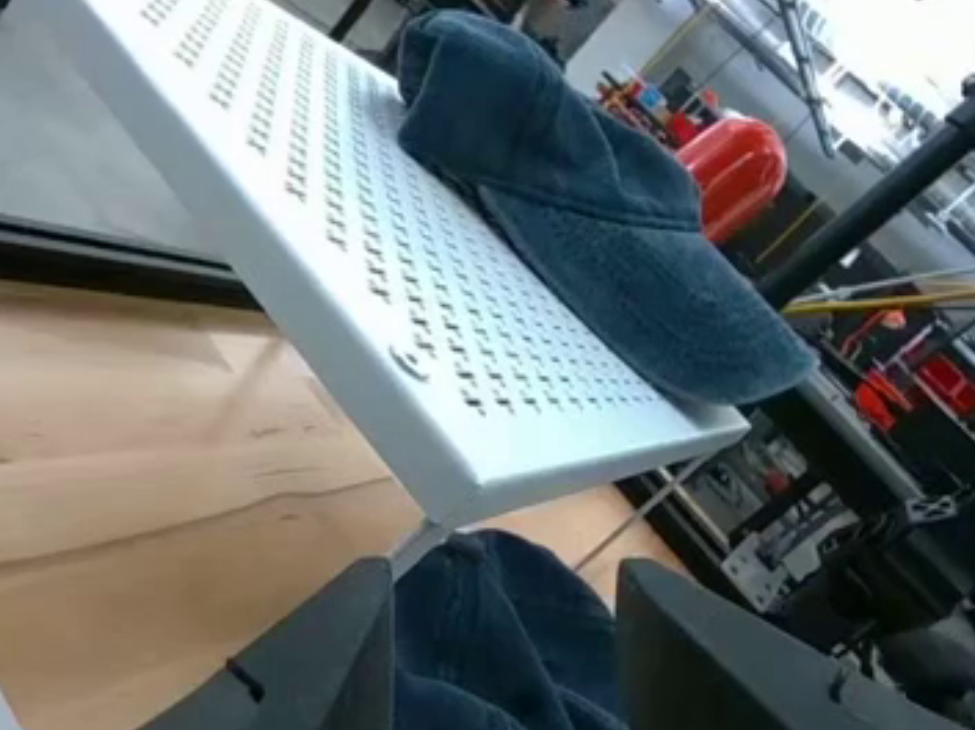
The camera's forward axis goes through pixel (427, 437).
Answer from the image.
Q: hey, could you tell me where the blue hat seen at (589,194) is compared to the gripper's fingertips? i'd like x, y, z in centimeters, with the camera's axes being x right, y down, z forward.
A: (4.9, -10.7, 21.4)
